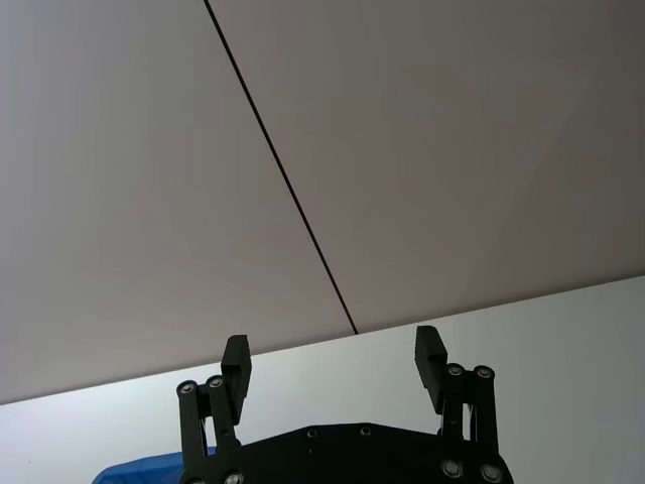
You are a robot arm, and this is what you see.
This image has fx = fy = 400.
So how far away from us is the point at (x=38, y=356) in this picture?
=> ~708 mm
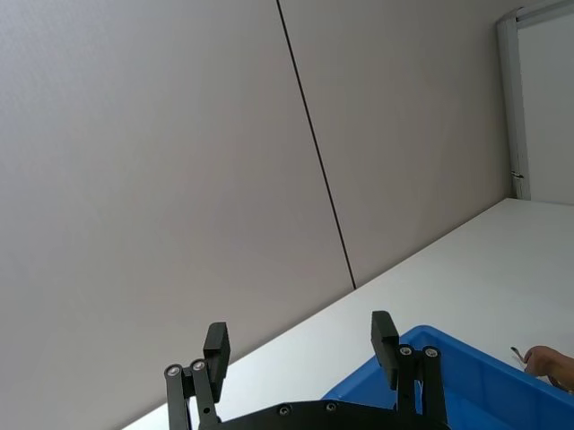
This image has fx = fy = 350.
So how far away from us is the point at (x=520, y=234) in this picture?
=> ~620 mm
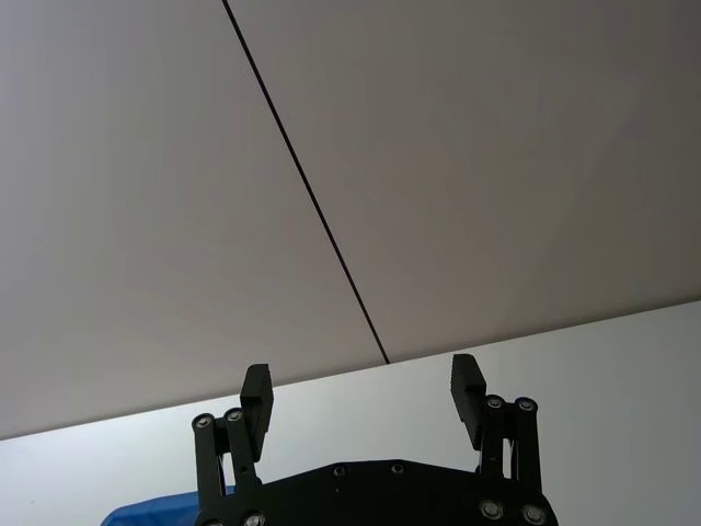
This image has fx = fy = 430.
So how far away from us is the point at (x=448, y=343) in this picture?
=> ~534 mm
